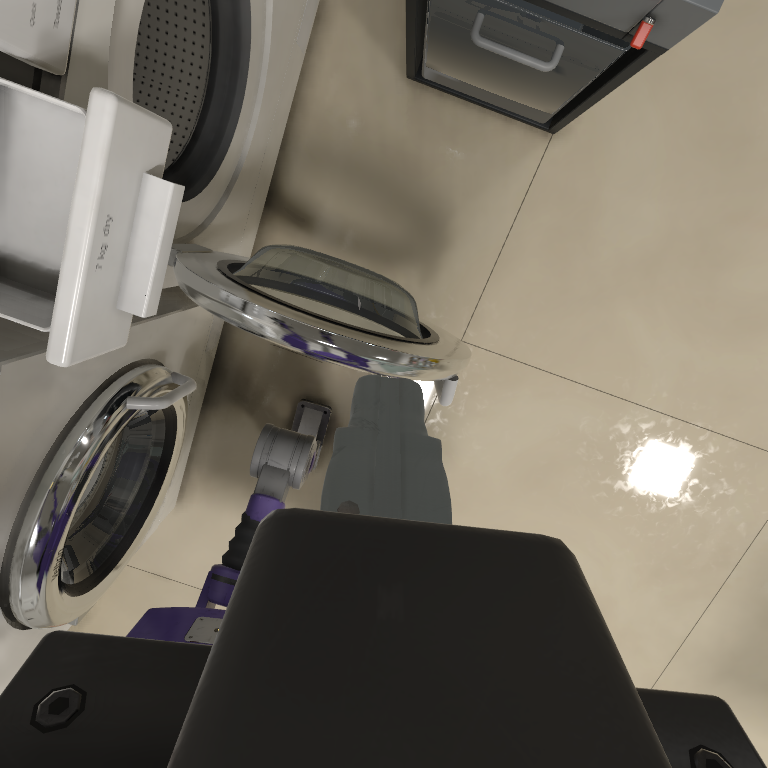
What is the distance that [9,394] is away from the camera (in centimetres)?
54.6

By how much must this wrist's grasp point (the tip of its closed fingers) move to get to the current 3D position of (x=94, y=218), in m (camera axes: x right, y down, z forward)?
(-0.218, -0.129, 0.211)

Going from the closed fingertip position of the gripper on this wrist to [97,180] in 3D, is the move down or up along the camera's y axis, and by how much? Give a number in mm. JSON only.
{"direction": "up", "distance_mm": 154}

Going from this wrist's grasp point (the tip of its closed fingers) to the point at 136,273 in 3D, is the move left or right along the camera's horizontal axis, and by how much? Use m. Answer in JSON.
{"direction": "left", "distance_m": 0.218}

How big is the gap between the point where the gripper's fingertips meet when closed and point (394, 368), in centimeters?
42.6

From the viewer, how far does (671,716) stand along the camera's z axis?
5.7 cm

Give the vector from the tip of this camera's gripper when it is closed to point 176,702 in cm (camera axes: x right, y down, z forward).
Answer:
(-2.2, 2.8, -11.6)

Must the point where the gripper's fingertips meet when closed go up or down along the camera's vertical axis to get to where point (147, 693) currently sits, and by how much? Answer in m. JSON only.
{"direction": "down", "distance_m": 0.027}

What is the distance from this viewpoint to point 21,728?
0.049 m

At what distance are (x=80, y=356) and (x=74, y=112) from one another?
21.0cm

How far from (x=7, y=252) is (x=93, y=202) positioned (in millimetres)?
166

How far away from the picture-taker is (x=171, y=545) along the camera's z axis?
4.625 ft

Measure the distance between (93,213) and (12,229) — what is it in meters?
0.152

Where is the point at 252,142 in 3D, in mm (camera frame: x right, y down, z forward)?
(-242, -444, 930)

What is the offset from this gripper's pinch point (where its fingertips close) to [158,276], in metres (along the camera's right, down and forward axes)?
(-0.203, -0.101, 0.285)

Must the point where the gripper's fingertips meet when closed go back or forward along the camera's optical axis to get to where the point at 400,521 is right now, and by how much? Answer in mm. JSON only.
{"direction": "back", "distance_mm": 119}

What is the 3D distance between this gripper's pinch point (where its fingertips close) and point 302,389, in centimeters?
112.1

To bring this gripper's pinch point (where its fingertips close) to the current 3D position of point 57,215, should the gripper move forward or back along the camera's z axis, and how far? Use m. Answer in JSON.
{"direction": "forward", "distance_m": 0.290}

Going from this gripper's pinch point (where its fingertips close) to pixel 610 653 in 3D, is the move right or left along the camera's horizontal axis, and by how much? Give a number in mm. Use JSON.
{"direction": "right", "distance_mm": 16}

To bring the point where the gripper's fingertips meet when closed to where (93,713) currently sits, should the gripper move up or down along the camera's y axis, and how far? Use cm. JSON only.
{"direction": "down", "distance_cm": 2.8}
